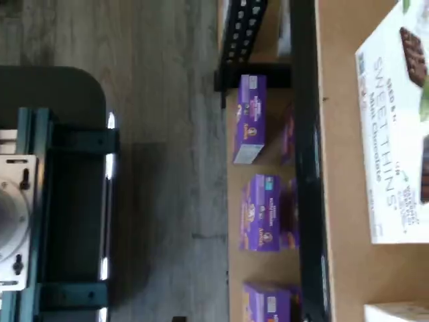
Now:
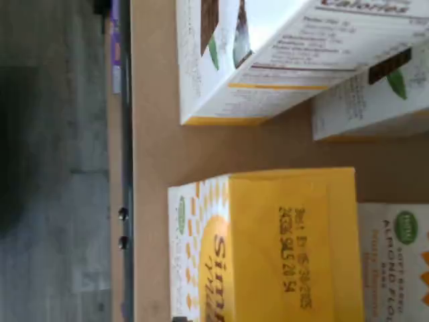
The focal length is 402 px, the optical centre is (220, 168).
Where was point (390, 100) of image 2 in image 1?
out of view
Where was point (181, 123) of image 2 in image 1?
[374, 242]
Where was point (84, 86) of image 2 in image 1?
[205, 157]
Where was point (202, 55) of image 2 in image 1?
[422, 203]
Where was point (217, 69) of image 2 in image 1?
out of view
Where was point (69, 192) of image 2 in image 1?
[191, 256]
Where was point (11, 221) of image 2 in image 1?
[141, 282]
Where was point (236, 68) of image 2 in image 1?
out of view
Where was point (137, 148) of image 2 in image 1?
[334, 266]
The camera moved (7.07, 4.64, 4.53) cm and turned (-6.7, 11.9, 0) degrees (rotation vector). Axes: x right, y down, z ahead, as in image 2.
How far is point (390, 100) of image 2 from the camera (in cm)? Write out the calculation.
In image 1: out of view, so can't triangulate
Depth ≈ 20.9 cm
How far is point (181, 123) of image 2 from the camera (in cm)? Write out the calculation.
In image 1: (374, 242)
Lens distortion: small
Without the rotation = (374, 242) rotated by (6.7, -11.9, 0) degrees = (283, 191)
Parallax in x = 283 - 181 = 102 px
Pixels from centre = 283 - 220 = 63 px
Depth = (focal length × move right - pixels from centre × move ahead) / parallax = (402 × 7.07 - 63 × 4.53) / 102 = (2842.14 - 285.39) / 102 = 2556.75 / 102 = 25.1 cm
